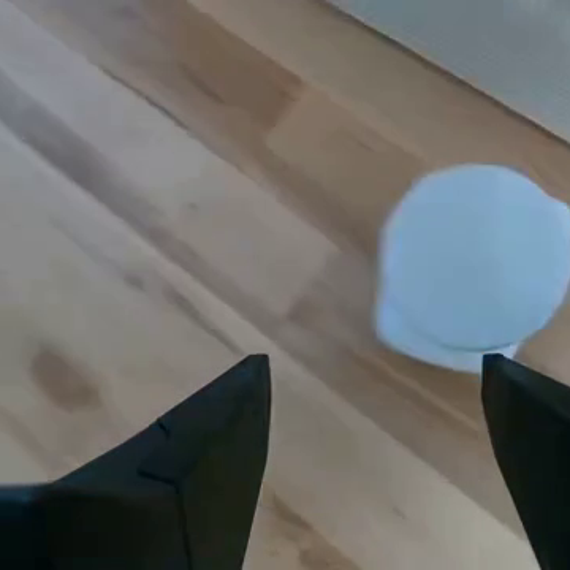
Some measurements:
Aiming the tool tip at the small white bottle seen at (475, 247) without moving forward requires 2.0 centimetres to the right and 2.6 centimetres up.
